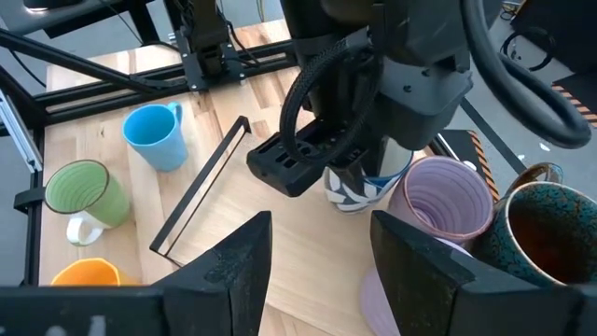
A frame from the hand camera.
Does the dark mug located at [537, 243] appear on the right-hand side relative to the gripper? Yes
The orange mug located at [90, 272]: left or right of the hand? Left
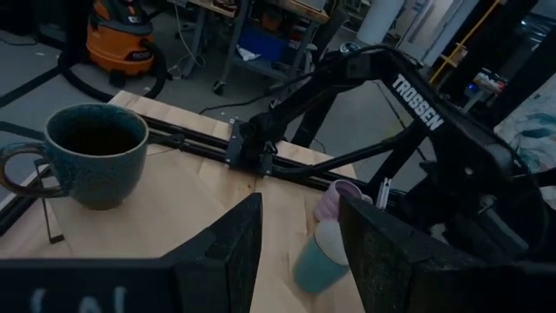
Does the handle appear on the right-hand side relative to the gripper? No
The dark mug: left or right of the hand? Left
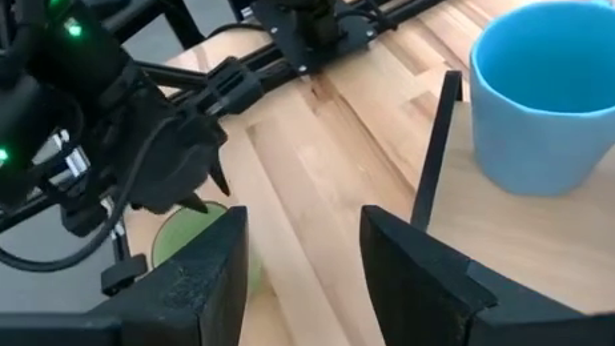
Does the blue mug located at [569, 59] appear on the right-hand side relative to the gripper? Yes
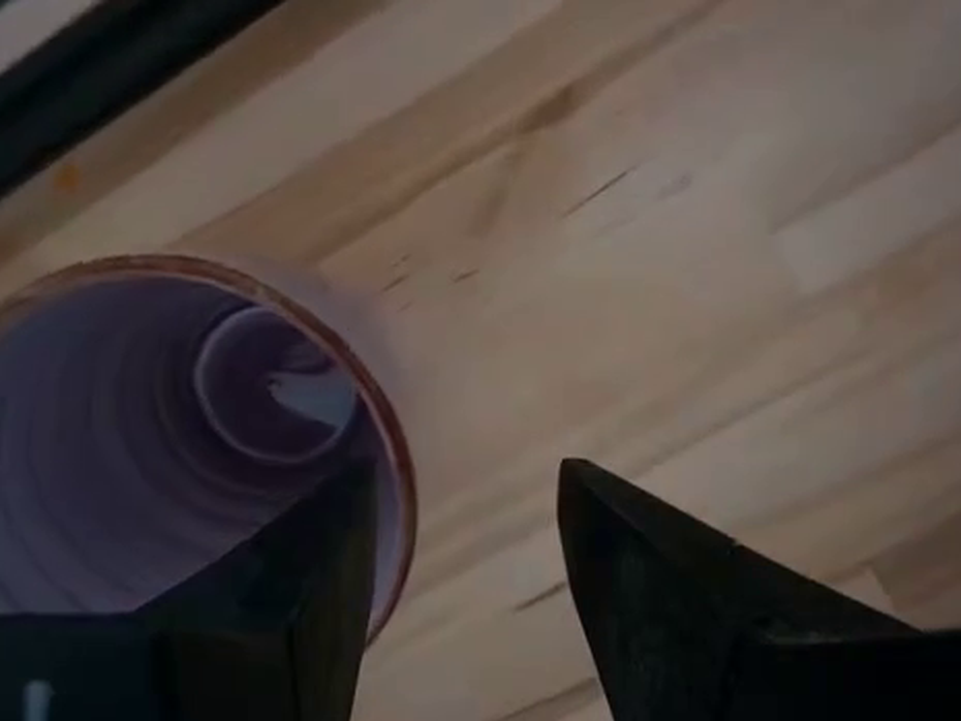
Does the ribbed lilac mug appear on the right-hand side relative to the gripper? No
